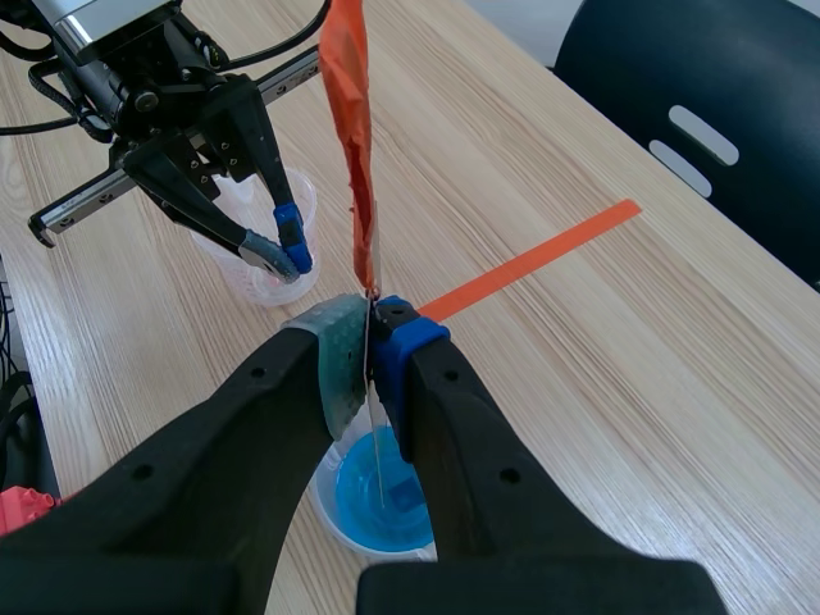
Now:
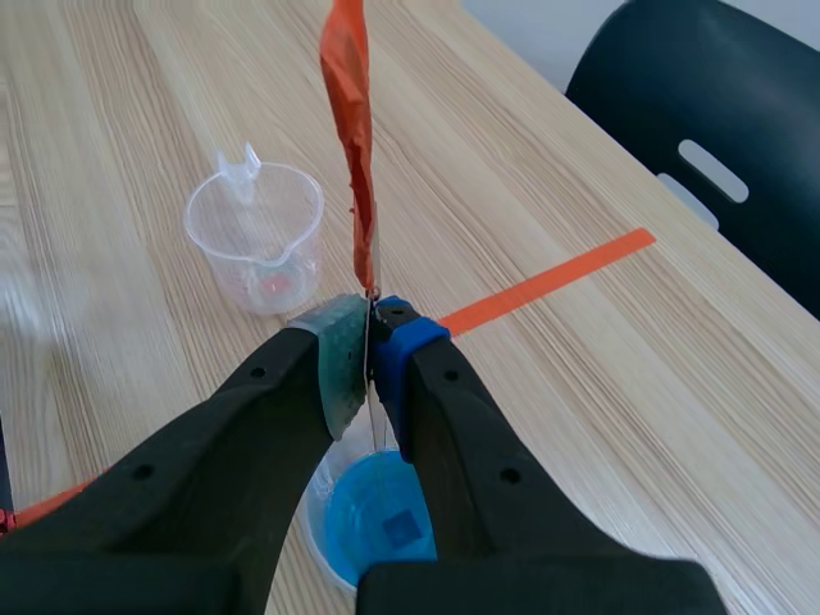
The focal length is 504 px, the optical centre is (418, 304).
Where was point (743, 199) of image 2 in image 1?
[734, 161]
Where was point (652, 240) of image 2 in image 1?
[638, 210]
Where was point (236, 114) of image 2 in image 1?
hidden
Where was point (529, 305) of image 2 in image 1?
[519, 281]
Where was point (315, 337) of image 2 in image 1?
on the gripper
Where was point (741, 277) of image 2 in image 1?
[726, 242]
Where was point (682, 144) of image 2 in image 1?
[672, 110]
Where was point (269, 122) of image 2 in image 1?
hidden
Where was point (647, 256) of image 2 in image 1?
[633, 227]
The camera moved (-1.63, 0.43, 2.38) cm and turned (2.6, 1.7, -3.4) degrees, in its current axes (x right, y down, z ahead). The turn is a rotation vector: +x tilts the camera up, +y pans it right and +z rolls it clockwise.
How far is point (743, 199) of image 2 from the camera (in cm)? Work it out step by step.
Match in image 1: (734, 161)
Lens distortion: small
Corrected for the turn = (734, 161) rotated by (-2.6, -1.7, 3.4) degrees = (717, 206)
Parallax in x = 717 − 743 = -26 px
Pixels from centre = 717 − 418 = 299 px
Depth = (focal length × move right − pixels from centre × move ahead) ÷ parallax = (504 × (-1.63) − 299 × 2.38) ÷ (-26) = (-821.52 − 711.62) ÷ (-26) = -1533.14 ÷ (-26) = 59.0 cm
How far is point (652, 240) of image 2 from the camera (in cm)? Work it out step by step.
Match in image 1: (638, 210)
Lens distortion: small
Corrected for the turn = (638, 210) rotated by (-2.6, -1.7, 3.4) degrees = (623, 247)
Parallax in x = 623 − 652 = -29 px
Pixels from centre = 623 − 418 = 205 px
Depth = (focal length × move right − pixels from centre × move ahead) ÷ parallax = (504 × (-1.63) − 205 × 2.38) ÷ (-29) = (-821.52 − 487.9) ÷ (-29) = -1309.42 ÷ (-29) = 45.2 cm
